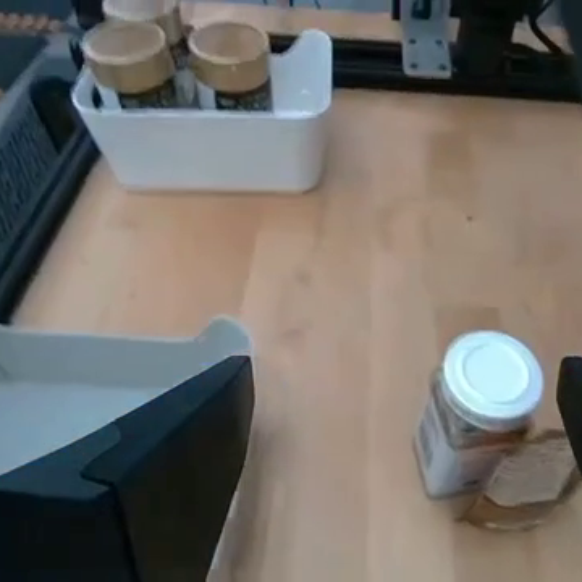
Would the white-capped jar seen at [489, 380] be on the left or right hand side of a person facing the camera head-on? left
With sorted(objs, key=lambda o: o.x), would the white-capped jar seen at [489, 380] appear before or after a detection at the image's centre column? after
